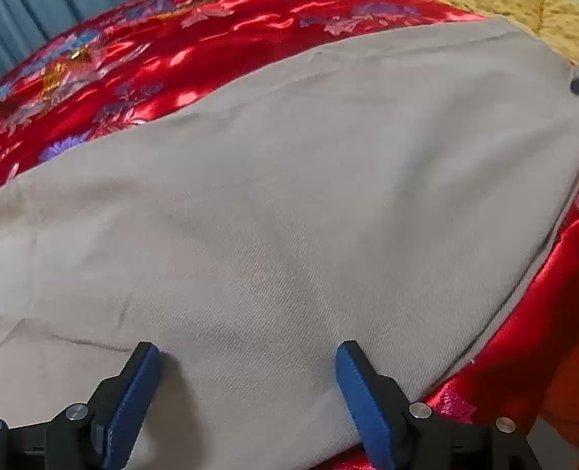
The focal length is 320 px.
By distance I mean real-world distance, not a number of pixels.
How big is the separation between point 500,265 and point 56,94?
0.520 metres

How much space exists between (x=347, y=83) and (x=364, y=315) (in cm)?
14.6

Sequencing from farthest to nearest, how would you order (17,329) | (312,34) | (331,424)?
(312,34) > (17,329) > (331,424)

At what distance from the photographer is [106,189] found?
0.154 metres

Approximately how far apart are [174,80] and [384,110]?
0.191 metres

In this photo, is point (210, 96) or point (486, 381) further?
point (210, 96)

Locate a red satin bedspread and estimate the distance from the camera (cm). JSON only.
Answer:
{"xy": [158, 56], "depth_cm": 30.8}

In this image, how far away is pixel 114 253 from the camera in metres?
0.126

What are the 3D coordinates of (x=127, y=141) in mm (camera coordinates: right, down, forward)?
(-103, -64, 180)

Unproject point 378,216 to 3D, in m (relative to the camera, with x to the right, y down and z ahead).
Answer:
(0.035, -0.008, 0.120)

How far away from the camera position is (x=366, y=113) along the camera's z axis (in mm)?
161

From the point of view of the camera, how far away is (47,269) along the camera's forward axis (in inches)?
4.97

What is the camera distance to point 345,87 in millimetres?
178

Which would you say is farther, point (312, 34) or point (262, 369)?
point (312, 34)

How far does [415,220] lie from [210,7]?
1.746 ft

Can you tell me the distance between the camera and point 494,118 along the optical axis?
0.146 m

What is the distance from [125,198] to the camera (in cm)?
14.7

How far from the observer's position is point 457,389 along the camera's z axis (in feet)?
0.288
